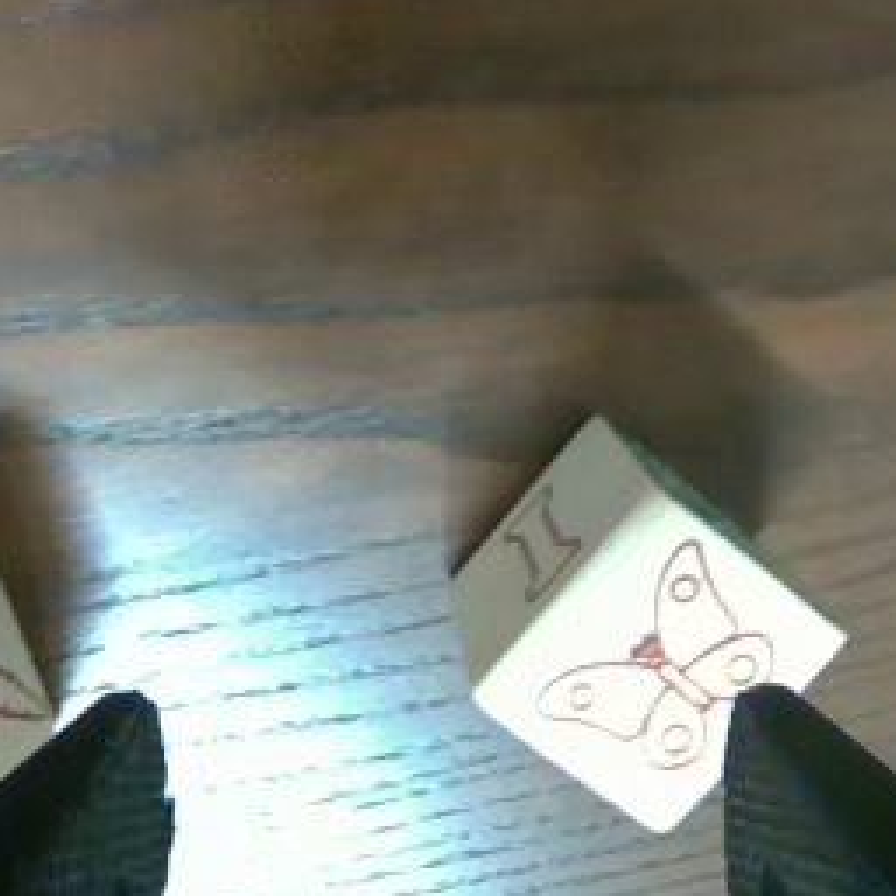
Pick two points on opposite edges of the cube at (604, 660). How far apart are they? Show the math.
True size ~ 3.1 cm
Opposite edges: (533, 743), (726, 521)
Size in the image = sqrt((726 - 533)**2 + (743 - 521)**2) = 294 px
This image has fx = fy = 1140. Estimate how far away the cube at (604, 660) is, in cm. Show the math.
Depth = focal length * true size / size in the image = 1140 * 3.1 / 294 = 12.0 cm
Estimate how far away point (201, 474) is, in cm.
14.2
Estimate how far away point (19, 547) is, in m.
0.142
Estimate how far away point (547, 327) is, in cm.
14.2
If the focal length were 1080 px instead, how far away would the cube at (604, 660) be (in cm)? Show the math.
Depth = focal length * true size / size in the image = 1080 * 3.1 / 294 = 11.4 cm
